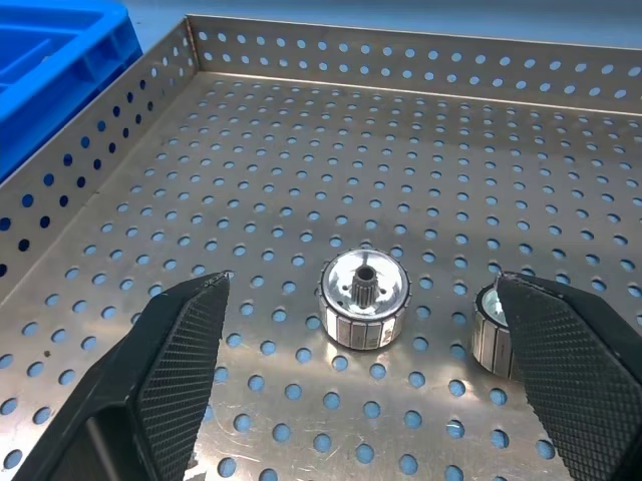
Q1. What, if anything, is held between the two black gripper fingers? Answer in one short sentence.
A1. The gripper isn't holding anything between its fingers.

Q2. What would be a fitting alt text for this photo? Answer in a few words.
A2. Robot gripper over metal parts in perforated tray

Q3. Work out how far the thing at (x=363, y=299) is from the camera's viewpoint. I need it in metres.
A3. Approximately 0.174 m.

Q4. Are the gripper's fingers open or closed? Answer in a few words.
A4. Open, spread apart

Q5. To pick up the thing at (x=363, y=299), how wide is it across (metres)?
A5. Approximately 0.040 m.

